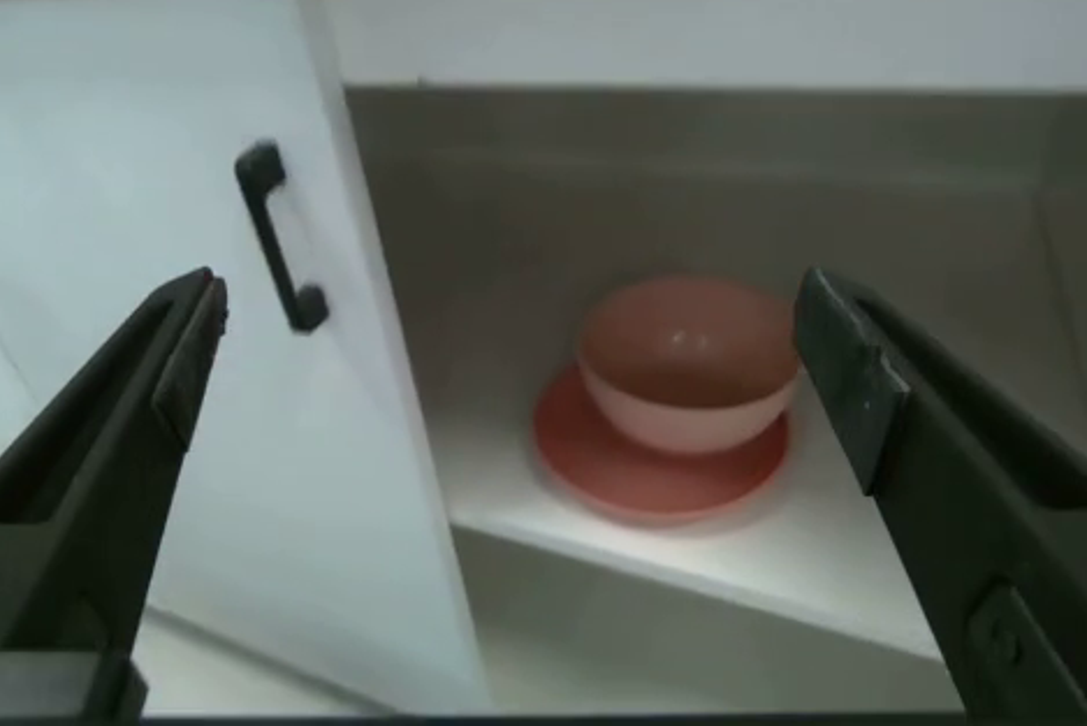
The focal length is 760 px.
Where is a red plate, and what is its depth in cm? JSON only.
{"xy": [657, 490], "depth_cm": 47.3}
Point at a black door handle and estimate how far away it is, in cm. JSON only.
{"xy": [260, 165], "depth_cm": 34.5}
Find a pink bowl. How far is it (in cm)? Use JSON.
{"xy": [687, 358], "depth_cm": 55.6}
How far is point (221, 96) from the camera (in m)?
0.34
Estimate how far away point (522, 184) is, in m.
0.82
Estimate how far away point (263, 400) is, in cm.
47.8
